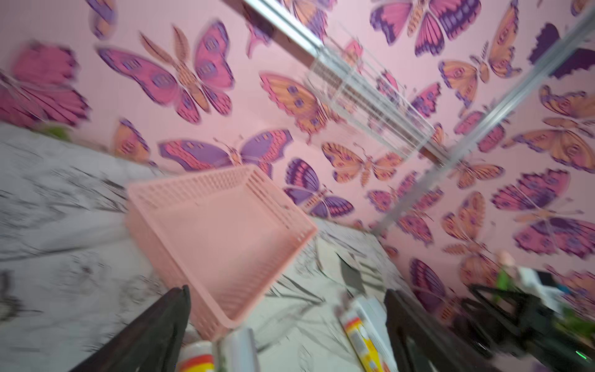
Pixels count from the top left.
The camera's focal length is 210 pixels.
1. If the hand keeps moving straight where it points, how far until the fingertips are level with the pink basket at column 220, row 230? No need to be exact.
300 mm
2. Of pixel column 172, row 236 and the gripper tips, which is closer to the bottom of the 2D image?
the gripper tips
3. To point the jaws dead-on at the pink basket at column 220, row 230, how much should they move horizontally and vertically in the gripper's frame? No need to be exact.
149 mm left / 205 mm down
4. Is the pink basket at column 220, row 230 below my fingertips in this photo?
no
